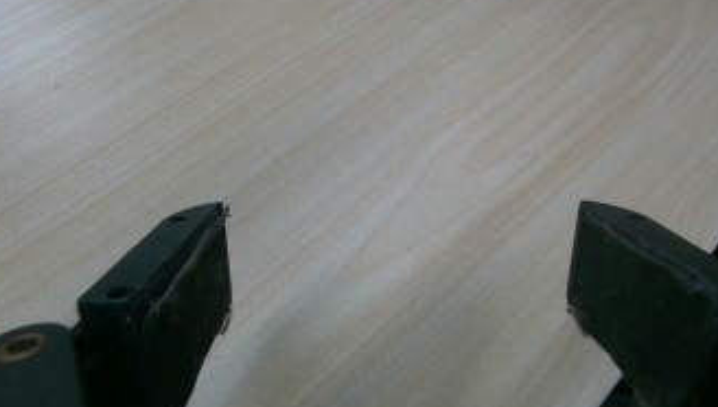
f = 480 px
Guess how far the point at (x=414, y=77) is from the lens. about 0.164 m
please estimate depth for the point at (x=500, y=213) about 0.140 m
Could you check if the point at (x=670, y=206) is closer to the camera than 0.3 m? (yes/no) yes
